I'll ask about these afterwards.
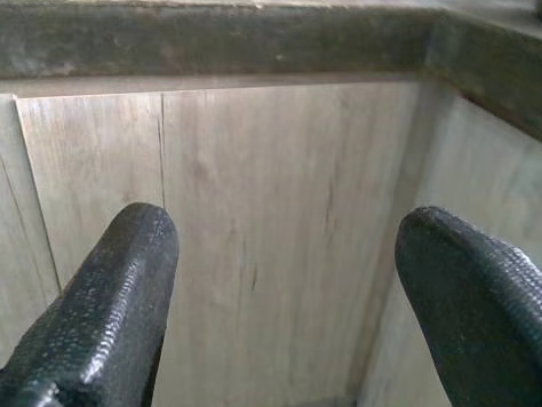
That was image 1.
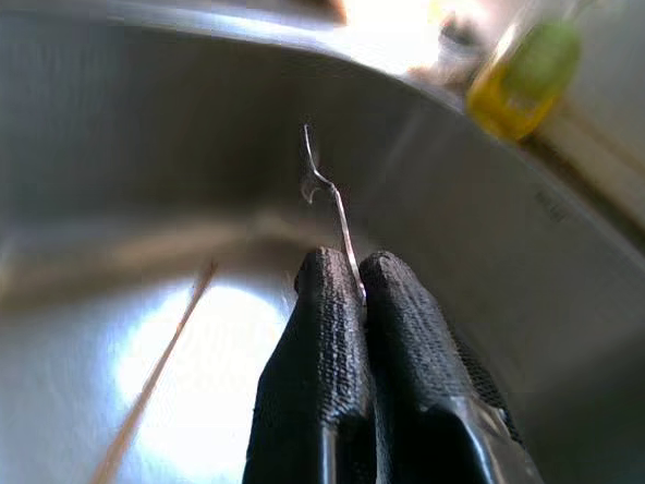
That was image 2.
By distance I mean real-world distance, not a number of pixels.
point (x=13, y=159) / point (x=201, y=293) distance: 18 cm
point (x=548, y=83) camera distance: 37 cm
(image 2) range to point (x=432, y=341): 7 cm
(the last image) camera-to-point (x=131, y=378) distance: 34 cm
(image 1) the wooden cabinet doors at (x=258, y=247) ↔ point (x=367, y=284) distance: 22 cm
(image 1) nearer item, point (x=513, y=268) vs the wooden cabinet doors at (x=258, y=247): point (x=513, y=268)
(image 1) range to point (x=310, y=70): 54 cm
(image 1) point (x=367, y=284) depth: 78 cm
